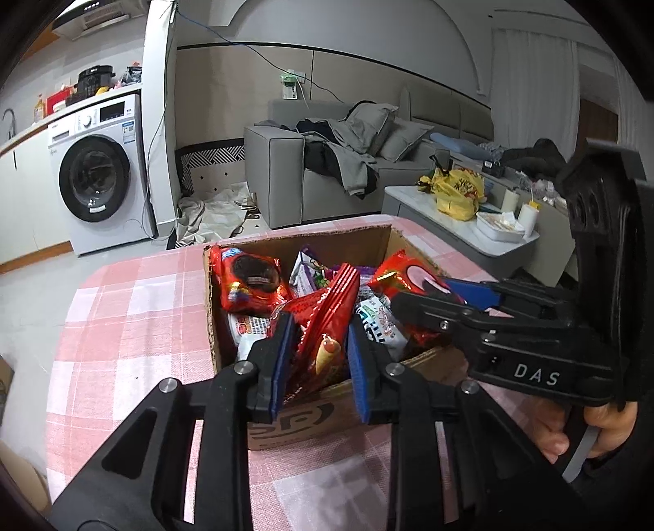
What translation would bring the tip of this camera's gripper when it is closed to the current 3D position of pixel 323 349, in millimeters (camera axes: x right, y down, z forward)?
(1, 20, 15)

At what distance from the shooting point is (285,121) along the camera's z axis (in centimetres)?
234.1

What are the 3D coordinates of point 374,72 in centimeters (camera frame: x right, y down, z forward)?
(64.3, -227.8, 242.8)

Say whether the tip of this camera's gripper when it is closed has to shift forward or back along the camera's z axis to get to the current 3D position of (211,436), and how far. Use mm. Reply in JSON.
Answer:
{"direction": "back", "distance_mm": 76}

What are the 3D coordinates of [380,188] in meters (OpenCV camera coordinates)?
(0.526, -0.628, 2.186)

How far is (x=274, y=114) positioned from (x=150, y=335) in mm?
2500

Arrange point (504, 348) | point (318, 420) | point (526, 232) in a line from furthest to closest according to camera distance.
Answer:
point (526, 232) > point (318, 420) > point (504, 348)

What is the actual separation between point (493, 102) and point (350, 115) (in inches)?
138.95

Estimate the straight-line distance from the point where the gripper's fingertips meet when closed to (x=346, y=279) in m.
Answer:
0.047

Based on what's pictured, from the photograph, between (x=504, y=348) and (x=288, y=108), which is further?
(x=288, y=108)

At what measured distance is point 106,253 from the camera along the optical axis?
5.234 ft

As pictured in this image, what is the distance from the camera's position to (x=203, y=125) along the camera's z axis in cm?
208.4

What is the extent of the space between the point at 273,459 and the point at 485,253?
1.083m

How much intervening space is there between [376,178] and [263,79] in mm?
1552

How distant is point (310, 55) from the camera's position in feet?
6.737

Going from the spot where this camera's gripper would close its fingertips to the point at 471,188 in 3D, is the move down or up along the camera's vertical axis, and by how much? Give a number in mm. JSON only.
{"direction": "up", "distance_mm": 445}

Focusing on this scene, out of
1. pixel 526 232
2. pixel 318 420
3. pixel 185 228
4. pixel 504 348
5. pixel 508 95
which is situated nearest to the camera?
pixel 504 348

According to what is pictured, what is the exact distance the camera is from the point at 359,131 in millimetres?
2267

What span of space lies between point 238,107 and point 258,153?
76.7 cm

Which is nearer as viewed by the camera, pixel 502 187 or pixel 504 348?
pixel 504 348

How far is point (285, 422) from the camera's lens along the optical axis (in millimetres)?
176

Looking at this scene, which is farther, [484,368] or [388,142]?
[388,142]

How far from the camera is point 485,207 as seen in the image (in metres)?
1.407

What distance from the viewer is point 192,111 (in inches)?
76.36

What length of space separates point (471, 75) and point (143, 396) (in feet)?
17.198

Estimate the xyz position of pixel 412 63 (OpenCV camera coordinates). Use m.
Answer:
(1.216, -2.625, 2.496)

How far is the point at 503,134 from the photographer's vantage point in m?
3.506
